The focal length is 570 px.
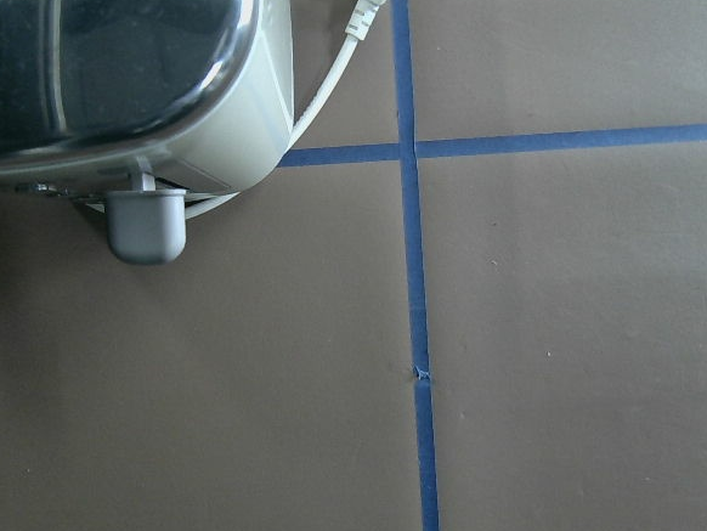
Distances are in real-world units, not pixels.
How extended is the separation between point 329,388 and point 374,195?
118 millimetres

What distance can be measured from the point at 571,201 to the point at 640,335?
0.092m

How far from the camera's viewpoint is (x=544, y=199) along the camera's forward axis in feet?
1.112

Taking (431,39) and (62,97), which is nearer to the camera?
(62,97)

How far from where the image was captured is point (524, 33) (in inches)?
13.18

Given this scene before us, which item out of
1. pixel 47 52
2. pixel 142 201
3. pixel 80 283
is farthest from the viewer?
pixel 80 283

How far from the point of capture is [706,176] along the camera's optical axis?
34.2 centimetres

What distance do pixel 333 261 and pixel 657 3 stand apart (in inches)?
9.67

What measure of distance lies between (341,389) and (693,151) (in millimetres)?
254

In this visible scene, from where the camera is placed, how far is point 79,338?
0.330m

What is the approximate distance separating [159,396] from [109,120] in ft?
0.732

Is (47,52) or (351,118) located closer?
(47,52)

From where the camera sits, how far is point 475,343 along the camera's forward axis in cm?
34.0

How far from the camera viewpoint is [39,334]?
32.9 centimetres

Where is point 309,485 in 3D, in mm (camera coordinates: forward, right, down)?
(339, -27, 132)

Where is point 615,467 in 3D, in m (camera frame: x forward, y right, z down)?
(0.346, 0.159, 0.123)

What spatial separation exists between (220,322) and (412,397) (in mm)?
123

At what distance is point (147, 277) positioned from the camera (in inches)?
13.02

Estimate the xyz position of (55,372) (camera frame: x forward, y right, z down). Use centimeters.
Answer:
(33.0, -17.7, 6.3)

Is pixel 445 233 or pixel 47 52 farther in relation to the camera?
pixel 445 233

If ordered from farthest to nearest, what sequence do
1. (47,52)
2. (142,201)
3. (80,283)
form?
(80,283) → (142,201) → (47,52)

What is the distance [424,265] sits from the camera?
33.7cm

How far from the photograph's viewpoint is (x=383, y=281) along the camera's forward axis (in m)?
0.337
